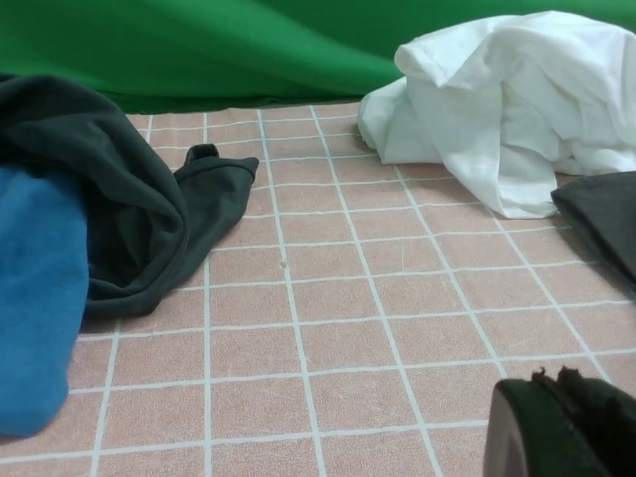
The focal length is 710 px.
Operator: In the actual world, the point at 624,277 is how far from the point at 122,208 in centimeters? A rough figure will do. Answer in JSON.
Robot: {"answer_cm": 28}
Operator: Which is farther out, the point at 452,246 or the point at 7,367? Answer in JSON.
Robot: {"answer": "point at 452,246"}
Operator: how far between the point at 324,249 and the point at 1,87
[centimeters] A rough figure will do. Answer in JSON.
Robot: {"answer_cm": 20}
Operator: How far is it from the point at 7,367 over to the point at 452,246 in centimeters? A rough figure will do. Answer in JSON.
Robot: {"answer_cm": 27}
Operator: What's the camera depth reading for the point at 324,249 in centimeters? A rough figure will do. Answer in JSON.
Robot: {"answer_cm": 44}
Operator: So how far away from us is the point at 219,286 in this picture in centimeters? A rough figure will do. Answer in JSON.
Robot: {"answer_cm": 40}
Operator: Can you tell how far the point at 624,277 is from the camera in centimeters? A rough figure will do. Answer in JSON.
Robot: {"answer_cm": 42}
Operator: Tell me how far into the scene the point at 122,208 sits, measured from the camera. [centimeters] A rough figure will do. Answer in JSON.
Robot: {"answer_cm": 37}
